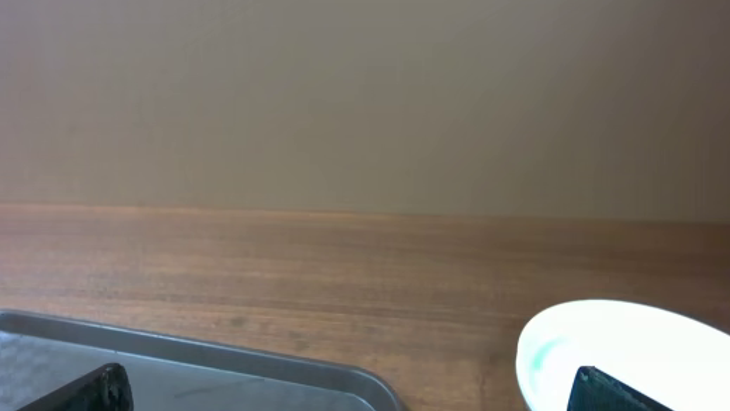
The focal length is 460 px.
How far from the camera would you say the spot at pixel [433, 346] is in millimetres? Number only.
381
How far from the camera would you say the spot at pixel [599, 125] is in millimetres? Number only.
567
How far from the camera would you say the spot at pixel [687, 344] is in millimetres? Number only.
353
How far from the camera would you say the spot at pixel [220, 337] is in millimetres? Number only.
391
